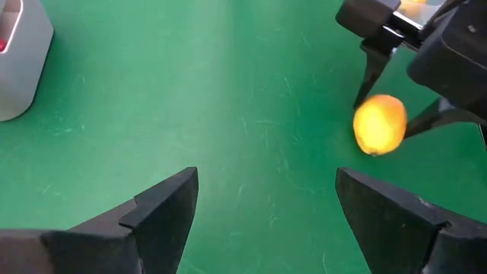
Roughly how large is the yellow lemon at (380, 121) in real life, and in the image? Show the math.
Actual size ≈ 6.1 cm
Opposite edges: (380, 95), (380, 154)
Size in pixels = 154 - 95 = 59 px
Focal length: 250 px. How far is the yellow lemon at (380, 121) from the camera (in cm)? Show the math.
Distance from the camera = focal length · actual size / size in pixels = 250 · 6.1 / 59 = 25.8 cm
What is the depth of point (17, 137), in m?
0.219
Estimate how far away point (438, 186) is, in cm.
27.9
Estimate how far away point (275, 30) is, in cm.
32.0
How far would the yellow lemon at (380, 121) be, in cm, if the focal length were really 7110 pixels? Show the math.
Distance from the camera = focal length · actual size / size in pixels = 7110 · 6.1 / 59 = 735.1 cm
